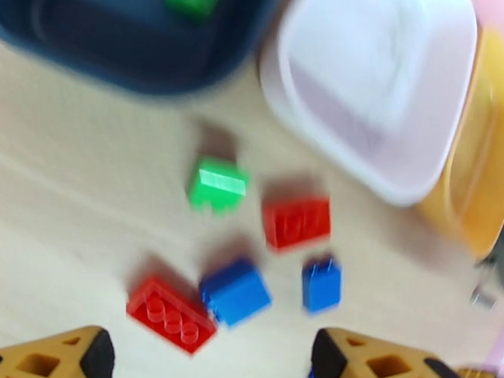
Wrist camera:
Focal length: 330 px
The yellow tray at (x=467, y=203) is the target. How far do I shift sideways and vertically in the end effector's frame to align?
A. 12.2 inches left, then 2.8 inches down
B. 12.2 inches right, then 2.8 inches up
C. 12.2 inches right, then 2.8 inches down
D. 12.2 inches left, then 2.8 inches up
C.

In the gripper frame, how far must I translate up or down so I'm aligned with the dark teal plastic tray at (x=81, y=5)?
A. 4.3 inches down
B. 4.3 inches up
B.

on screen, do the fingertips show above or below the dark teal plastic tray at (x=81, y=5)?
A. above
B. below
B.

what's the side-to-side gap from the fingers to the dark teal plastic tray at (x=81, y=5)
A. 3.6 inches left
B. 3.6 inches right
A.

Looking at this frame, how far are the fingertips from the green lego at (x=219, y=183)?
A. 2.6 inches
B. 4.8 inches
B.

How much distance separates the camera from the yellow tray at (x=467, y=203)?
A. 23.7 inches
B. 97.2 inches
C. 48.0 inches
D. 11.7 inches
D.

